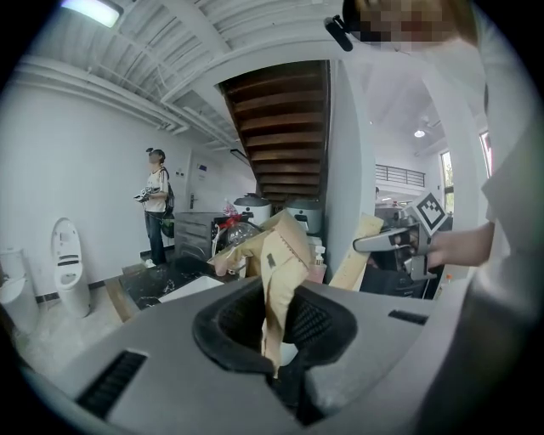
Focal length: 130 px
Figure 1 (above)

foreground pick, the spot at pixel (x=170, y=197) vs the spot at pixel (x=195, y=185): The spot at pixel (x=170, y=197).
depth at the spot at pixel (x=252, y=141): 192 cm.
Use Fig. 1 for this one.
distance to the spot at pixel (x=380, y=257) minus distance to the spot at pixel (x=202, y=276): -43 cm.
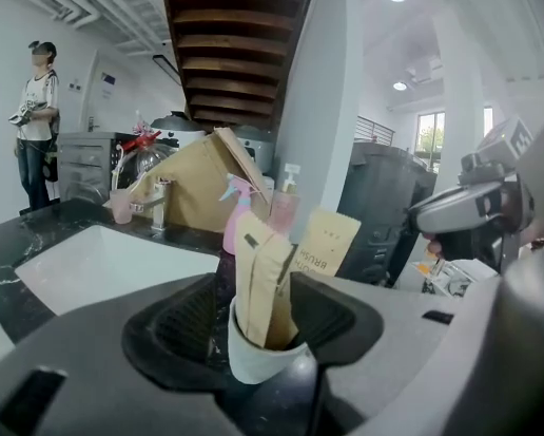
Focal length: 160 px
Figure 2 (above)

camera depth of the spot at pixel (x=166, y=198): 43 cm.
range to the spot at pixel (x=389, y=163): 75 cm.
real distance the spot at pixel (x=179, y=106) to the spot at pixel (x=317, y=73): 338 cm.
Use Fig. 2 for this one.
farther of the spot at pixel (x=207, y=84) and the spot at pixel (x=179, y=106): The spot at pixel (x=179, y=106).
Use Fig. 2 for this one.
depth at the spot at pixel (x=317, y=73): 86 cm.
